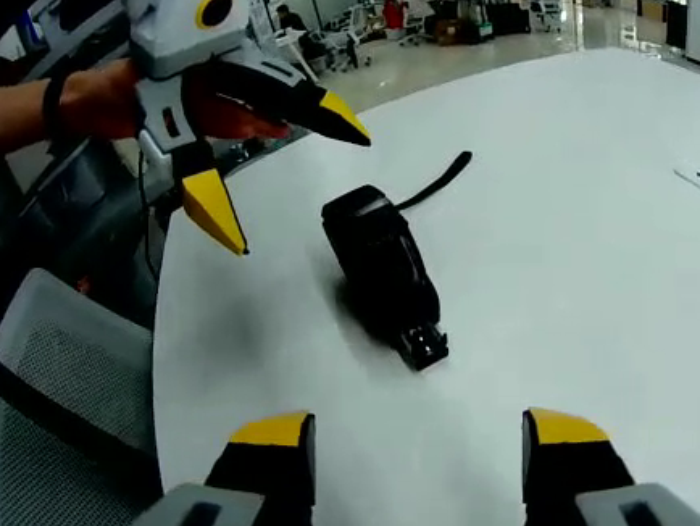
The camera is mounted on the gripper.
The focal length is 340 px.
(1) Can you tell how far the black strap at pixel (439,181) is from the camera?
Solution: ~0.329 m
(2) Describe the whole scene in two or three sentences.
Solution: A black object with a thin strap or cord lies on a large white table in an office-like room. Gripper jaws with yellow parts reach in from the bottom edge, and a person's arm holds another yellow-tipped gripper at the upper left. A mesh-backed chair stands beside the table, and a seated person and more furniture are in the background.
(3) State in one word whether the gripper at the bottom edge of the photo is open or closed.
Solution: Open
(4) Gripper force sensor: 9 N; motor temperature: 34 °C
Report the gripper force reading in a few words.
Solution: 9 N
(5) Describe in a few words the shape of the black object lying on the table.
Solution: Elongated and roughly cylindrical
